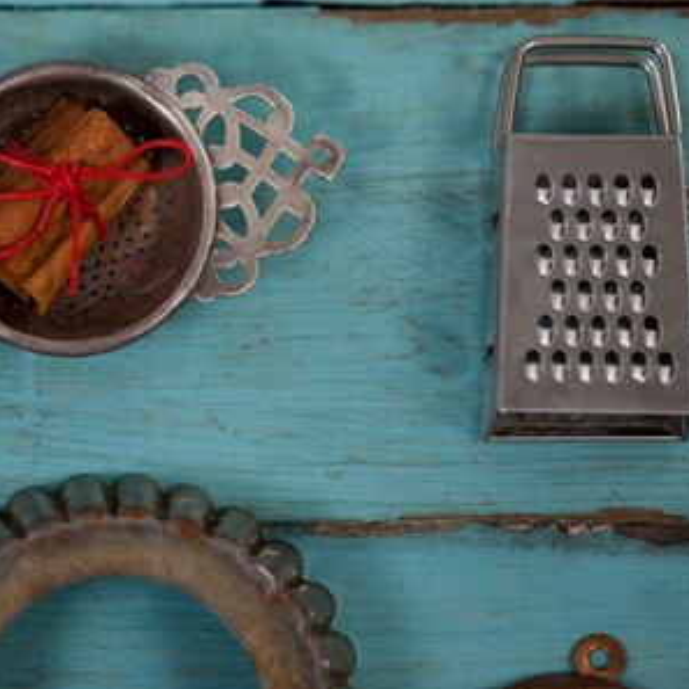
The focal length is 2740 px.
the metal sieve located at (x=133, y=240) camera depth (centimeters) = 68
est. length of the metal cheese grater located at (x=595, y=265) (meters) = 0.10
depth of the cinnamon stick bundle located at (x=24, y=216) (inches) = 26
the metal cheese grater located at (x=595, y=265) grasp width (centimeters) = 5
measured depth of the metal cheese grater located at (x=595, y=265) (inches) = 26
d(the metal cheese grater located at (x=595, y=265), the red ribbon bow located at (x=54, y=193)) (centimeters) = 13
